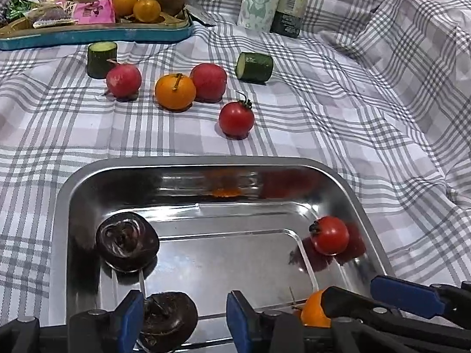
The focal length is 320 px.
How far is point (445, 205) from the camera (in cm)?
23.6
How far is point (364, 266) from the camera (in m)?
0.246
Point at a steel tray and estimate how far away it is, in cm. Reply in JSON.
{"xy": [64, 217], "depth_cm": 21.7}
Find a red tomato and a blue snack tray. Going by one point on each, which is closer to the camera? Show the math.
Red tomato: pixel (329, 234), depth ≈ 25.1 cm
Blue snack tray: pixel (94, 33), depth ≈ 38.1 cm
Compare the depths: 25.1 < 38.1
Closer to the camera: red tomato
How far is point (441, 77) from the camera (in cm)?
33.2
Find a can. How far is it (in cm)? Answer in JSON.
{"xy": [289, 12], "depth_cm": 48.0}
